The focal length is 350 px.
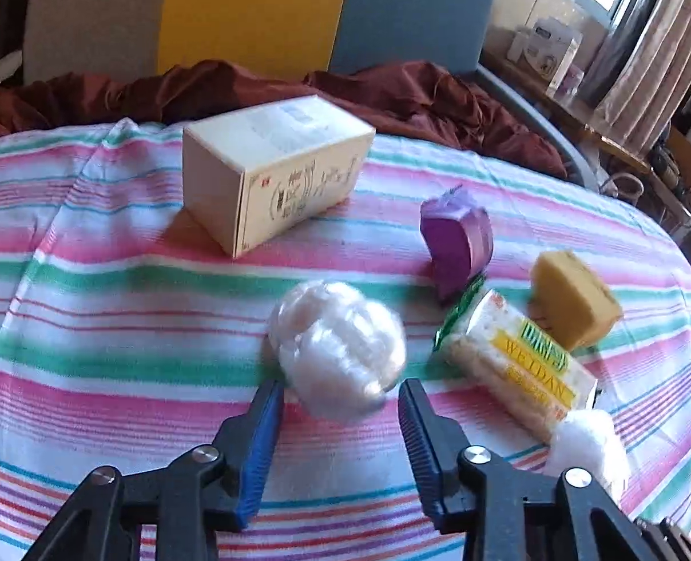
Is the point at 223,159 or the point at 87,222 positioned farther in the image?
the point at 87,222

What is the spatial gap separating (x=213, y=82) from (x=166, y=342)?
0.234m

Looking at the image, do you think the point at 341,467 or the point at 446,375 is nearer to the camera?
the point at 341,467

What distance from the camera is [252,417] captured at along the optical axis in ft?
0.302

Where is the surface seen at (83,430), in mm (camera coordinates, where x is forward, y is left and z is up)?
(98, 100, -56)

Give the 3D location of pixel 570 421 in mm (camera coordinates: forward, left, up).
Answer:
(118, -96, -58)

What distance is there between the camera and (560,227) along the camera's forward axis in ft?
0.976

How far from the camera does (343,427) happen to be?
131 mm

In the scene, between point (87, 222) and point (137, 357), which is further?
point (87, 222)

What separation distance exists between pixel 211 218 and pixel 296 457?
4.57 inches

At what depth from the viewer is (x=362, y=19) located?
61.0cm

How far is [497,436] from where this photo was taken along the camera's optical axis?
0.145m

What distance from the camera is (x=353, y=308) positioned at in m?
0.125

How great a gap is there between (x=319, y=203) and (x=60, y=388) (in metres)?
0.165

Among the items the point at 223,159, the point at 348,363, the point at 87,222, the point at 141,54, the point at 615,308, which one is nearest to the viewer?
the point at 348,363

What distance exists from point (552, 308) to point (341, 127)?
0.172 metres

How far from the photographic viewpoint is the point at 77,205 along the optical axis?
16.4 cm

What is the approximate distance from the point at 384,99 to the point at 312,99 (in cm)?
24.6

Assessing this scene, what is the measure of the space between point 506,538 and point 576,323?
0.584 feet

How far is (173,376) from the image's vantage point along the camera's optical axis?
4.88 inches

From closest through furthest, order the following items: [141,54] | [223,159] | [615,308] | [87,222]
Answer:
[223,159] < [87,222] < [615,308] < [141,54]

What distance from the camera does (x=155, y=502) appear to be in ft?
0.195

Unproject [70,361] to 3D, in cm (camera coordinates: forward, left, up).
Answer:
(11.3, 11.7, -3.3)
